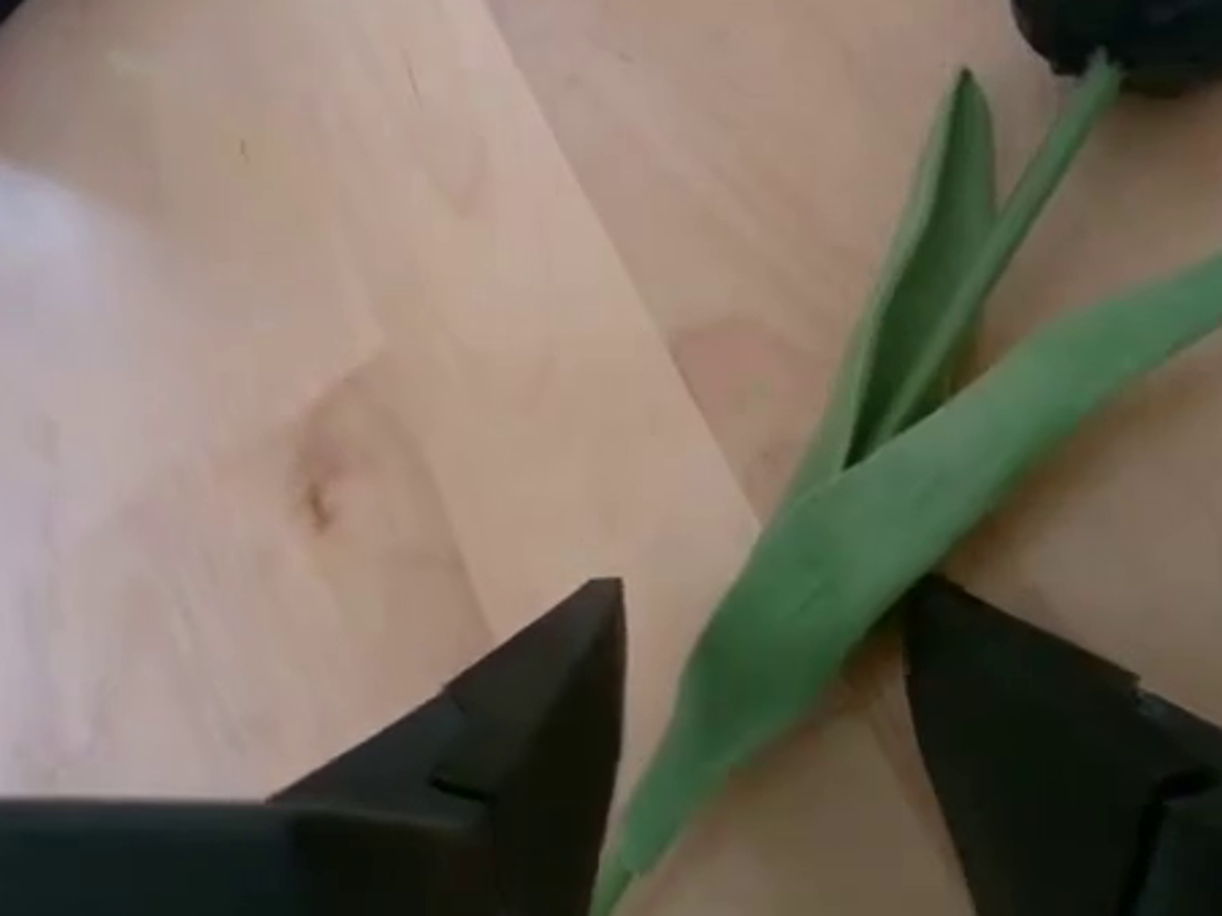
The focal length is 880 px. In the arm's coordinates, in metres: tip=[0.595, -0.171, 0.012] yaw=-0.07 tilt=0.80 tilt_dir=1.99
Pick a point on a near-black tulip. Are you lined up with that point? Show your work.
Near-black tulip: at (957, 413)
Spot straight below the gripper: (773, 631)
Gap right in the image ≈ 0.027 m
Gap up in the image ≈ 0.019 m
Image right, in the arm's axes = (cos(yaw), sin(yaw)) = (cos(-0.07), sin(-0.07)) = (0.998, -0.070)
Image up, in the arm's axes = (-sin(yaw), cos(yaw)) = (0.070, 0.998)
Move = gap right × image right + gap up × image up = 0.027 × (0.998, -0.070) + 0.019 × (0.070, 0.998) = (0.028, 0.017) m
Target = tip + move = (0.595, -0.171) + (0.028, 0.017) = (0.623, -0.154) m
Distance to move = √(0.028² + 0.017²) = 0.033 m
Lined up (within 0.02 m)? 0.033 ≥ 0.02, so no
